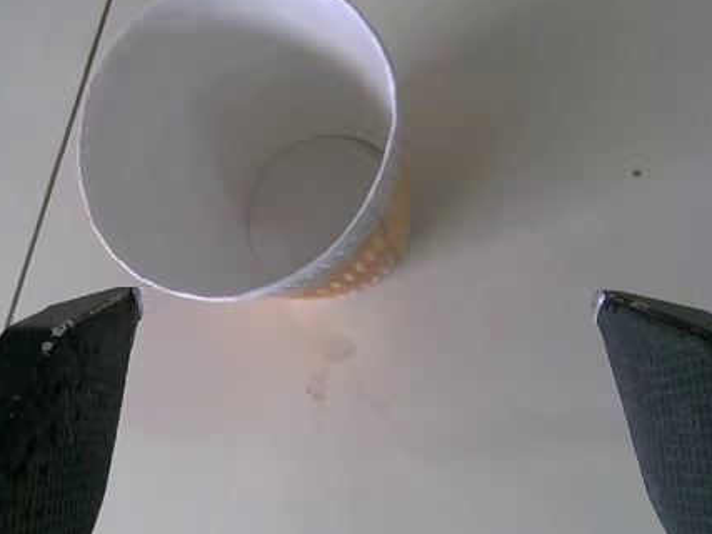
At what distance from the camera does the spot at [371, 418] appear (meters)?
That's 0.207 m.
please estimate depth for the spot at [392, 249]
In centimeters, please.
I'd estimate 19.6 cm.
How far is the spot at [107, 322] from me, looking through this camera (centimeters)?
Roughly 8.5 cm.
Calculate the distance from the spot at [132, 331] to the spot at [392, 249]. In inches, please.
Around 4.2 in, point to point.
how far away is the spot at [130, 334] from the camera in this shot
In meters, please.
That's 0.098 m.
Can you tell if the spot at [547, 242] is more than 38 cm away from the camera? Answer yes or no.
no
